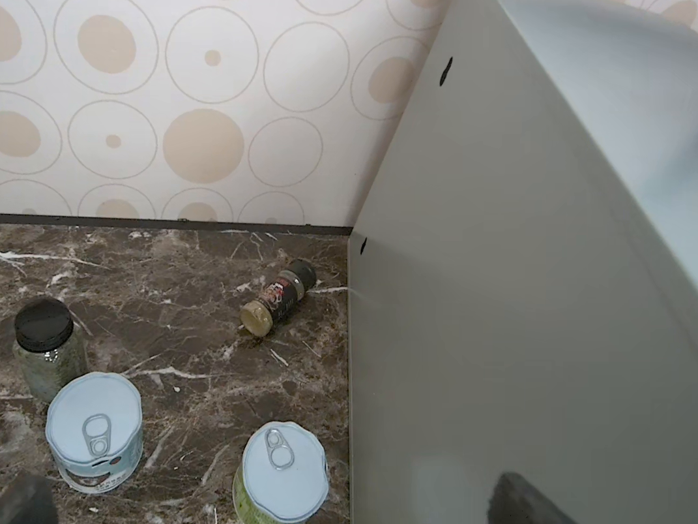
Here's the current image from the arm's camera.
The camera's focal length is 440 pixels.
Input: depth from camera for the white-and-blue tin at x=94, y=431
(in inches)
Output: roughly 13in
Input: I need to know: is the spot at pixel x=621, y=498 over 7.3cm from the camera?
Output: yep
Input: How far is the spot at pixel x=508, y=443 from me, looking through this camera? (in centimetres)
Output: roughly 23cm
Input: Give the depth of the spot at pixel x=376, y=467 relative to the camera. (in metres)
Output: roughly 0.39m
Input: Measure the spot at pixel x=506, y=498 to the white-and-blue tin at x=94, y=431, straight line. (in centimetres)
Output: roughly 34cm
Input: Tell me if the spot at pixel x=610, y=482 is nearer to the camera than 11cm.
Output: nope
